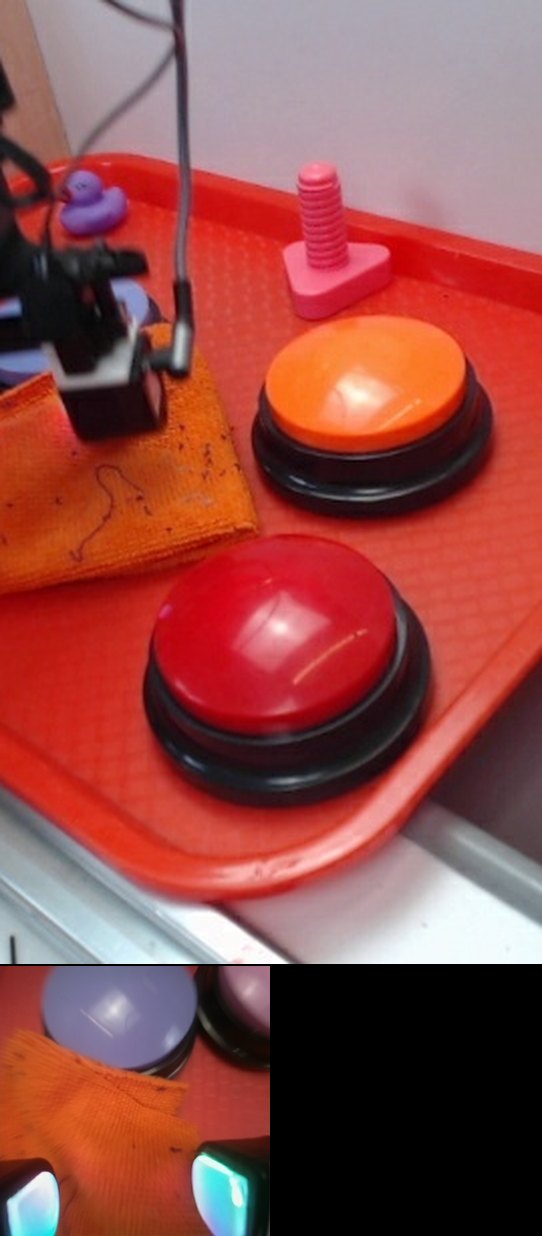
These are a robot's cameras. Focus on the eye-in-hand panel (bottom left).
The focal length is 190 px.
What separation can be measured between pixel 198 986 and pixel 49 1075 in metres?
0.096

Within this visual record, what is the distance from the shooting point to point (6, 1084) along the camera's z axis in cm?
8.2

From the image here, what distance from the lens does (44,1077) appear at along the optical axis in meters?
0.074

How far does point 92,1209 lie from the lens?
72 millimetres

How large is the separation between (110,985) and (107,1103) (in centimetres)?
5.4

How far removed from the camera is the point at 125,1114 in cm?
7.8

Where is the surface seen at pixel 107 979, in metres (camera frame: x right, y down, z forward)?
(-0.013, -0.056, 0.083)

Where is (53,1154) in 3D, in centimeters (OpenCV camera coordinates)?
(-3.5, 2.3, 7.7)

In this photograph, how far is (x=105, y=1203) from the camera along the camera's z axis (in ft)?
0.230

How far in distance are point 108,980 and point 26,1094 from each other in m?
0.063

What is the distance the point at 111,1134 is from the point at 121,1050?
0.037 m

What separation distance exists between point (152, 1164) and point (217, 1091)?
2.71 inches

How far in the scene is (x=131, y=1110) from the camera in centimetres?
8.0

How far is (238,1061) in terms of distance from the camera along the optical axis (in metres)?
0.118

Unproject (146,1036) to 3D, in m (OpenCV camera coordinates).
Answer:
(0.005, -0.029, 0.083)

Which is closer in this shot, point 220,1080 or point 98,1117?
point 98,1117

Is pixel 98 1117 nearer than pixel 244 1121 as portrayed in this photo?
Yes

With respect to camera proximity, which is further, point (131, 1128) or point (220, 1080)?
point (220, 1080)

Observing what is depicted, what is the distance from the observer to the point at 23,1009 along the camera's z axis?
0.116m

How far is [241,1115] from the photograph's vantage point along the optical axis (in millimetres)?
114

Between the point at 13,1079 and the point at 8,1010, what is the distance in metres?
0.070
